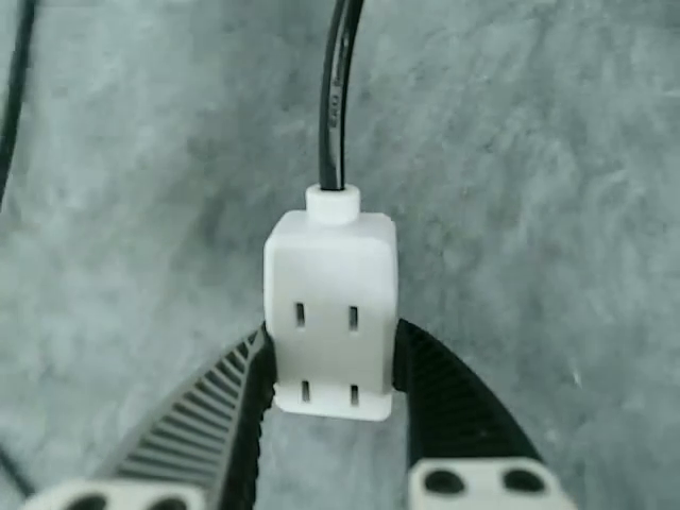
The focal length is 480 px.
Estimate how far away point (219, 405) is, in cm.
9.5
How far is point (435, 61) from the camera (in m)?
0.133
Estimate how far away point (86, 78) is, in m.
0.157
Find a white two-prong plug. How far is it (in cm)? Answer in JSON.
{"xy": [332, 282], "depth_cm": 10.9}
